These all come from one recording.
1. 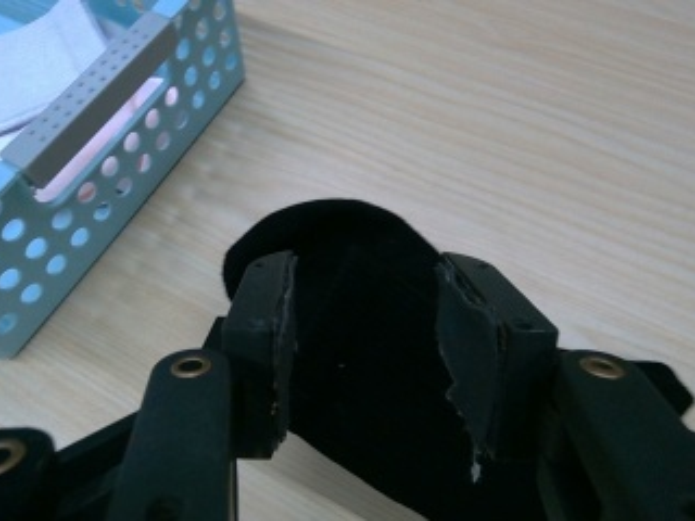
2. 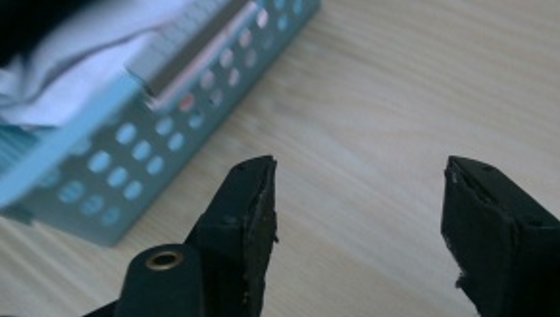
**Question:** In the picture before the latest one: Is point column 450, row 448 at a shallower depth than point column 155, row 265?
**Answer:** Yes.

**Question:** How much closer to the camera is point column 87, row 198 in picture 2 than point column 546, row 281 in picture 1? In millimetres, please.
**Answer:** 43 millimeters.

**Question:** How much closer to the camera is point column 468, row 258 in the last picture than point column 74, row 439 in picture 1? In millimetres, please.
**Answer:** 106 millimeters.

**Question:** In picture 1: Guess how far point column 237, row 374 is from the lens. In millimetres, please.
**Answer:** 74 millimeters.

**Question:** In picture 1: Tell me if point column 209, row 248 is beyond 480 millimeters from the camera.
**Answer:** No.

